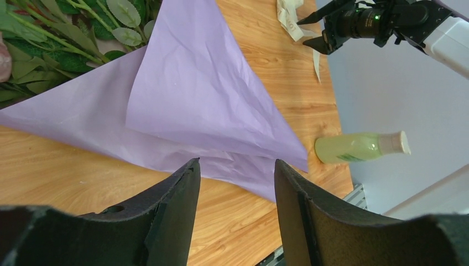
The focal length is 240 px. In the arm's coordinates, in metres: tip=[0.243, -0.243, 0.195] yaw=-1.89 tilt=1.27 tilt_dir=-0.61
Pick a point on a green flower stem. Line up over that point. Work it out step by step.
Green flower stem: pixel (35, 27)
Spot straight below the gripper: (131, 179)
Offset right in the picture ≈ -0.114 m
Offset up in the picture ≈ 0.124 m
Picture right, in the arm's axes = (cos(yaw), sin(yaw)) = (cos(-1.89), sin(-1.89)) = (-0.314, -0.949)
Picture up, in the arm's axes = (-sin(yaw), cos(yaw)) = (0.949, -0.314)
Move = offset right × picture right + offset up × picture up = -0.114 × (-0.314, -0.949) + 0.124 × (0.949, -0.314) = (0.153, 0.069) m
Goal = tip + move = (0.243, -0.243) + (0.153, 0.069) = (0.396, -0.174) m
Distance to move = √(0.153² + 0.069²) = 0.168 m
Lined up before moving (within 0.02 m)? 0.168 ≥ 0.02, so no
